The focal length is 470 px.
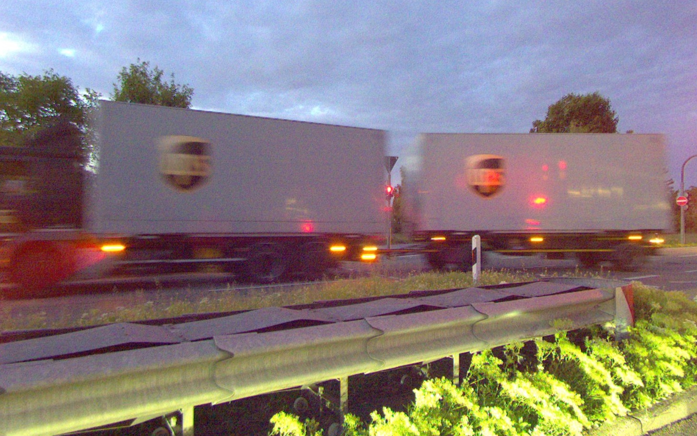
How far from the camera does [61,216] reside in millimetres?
9364

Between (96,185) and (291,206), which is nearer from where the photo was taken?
(96,185)

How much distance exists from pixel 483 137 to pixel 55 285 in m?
11.6

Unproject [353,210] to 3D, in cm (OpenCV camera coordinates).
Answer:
(13, -19, 1239)

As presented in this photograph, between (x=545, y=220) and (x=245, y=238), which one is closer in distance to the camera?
(x=245, y=238)

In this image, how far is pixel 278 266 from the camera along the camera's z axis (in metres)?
11.6

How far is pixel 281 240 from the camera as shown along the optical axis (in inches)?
457

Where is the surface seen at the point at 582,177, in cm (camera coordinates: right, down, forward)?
(691, -114, 1407)

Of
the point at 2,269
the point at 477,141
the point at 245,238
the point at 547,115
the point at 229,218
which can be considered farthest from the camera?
the point at 547,115

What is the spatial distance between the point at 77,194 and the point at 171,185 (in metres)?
1.88

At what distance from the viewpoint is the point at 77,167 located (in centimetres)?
955

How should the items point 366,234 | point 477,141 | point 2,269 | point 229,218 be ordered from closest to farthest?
1. point 2,269
2. point 229,218
3. point 366,234
4. point 477,141

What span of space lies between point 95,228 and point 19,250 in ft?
4.60

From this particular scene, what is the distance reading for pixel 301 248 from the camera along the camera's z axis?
11986 mm

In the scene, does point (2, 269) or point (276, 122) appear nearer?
point (2, 269)

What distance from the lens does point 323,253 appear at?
12078 mm

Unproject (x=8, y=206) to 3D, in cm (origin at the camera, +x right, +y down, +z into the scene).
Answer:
(-675, -21, 900)

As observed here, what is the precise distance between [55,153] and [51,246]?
1.98 m

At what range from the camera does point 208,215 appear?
35.0 feet

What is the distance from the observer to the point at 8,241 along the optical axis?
8927 mm

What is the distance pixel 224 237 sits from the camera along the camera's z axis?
38.0ft

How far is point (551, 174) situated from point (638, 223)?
2.91m

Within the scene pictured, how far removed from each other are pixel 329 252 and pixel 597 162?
8.46 meters
